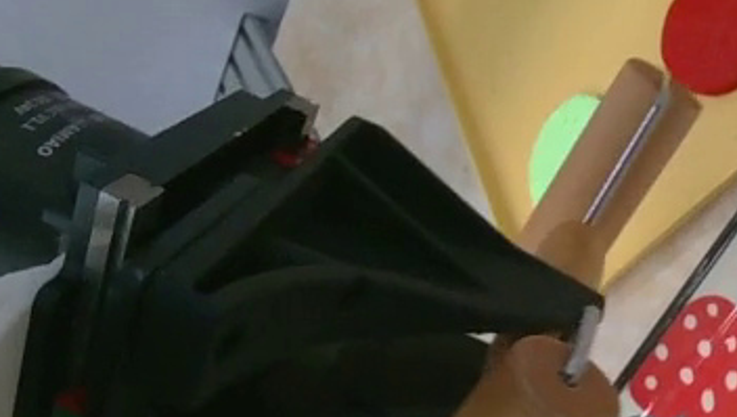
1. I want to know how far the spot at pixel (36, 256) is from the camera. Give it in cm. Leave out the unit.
18.9
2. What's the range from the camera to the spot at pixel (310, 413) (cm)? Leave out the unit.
20.9
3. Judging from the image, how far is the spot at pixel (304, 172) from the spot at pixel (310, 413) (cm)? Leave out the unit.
5.4
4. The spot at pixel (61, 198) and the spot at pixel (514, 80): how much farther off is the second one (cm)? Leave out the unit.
32.8
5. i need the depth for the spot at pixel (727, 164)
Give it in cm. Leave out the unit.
38.1
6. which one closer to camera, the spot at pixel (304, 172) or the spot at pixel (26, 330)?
spot at pixel (26, 330)
